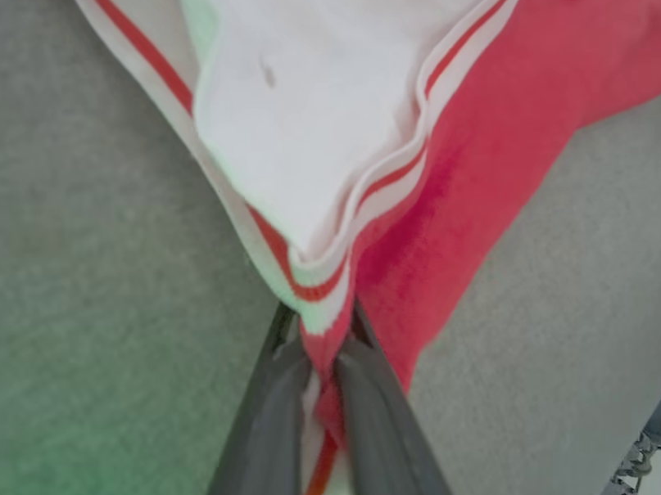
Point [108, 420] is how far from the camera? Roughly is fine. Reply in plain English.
The distance from the camera to point [108, 420] is 10 centimetres.

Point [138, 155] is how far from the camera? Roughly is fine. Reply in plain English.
The distance from the camera to point [138, 155] is 11 centimetres.

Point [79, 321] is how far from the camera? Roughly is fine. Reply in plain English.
The distance from the camera to point [79, 321] is 10 centimetres.

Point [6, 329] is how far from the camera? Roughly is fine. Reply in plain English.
The distance from the camera to point [6, 329] is 10 centimetres.

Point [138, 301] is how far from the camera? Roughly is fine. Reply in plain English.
The distance from the camera to point [138, 301] is 11 centimetres.

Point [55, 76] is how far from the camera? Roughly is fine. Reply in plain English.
The distance from the camera to point [55, 76] is 11 centimetres.

